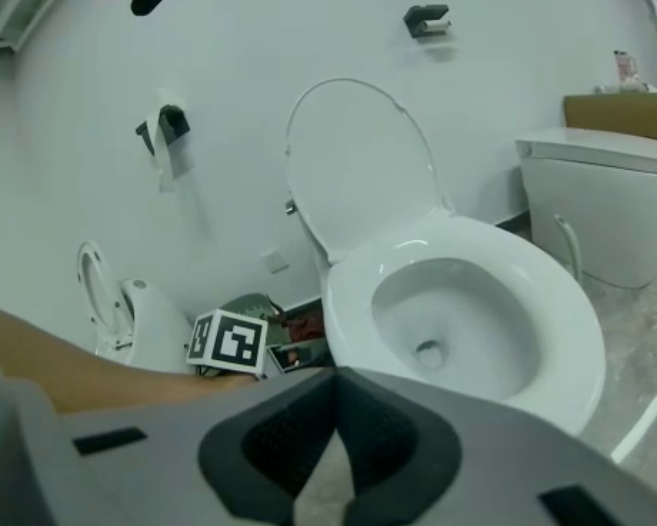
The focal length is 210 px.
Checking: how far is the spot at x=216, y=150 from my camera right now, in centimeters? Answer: about 75.0 cm
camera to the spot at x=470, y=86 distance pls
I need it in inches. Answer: about 26.3 in
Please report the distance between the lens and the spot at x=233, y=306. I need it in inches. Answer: about 34.6 in
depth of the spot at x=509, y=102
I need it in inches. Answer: about 26.9 in
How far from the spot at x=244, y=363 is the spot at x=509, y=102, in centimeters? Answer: about 138.1 cm
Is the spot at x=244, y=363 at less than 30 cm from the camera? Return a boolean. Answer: true
